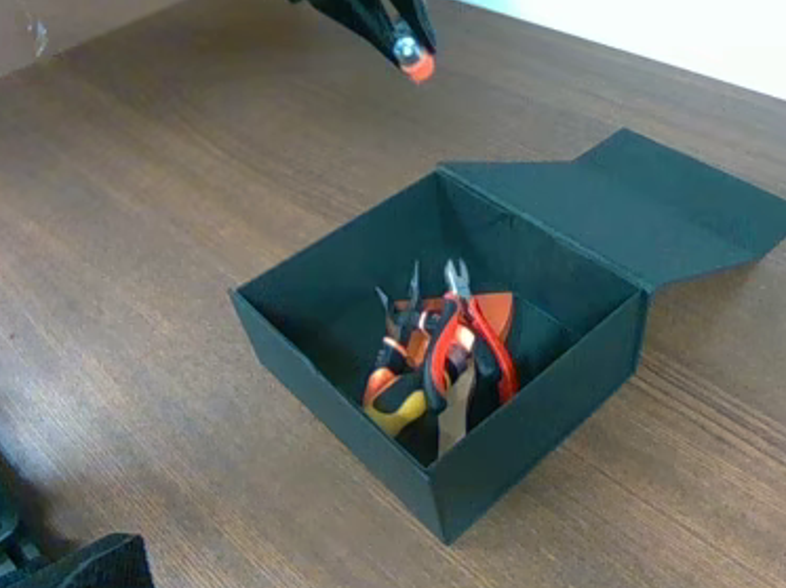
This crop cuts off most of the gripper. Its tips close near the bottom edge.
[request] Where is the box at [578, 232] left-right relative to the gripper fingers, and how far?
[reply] Right: 6.4 centimetres
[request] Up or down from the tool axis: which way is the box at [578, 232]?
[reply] Down
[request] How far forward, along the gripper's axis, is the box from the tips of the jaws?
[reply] 38.2 centimetres
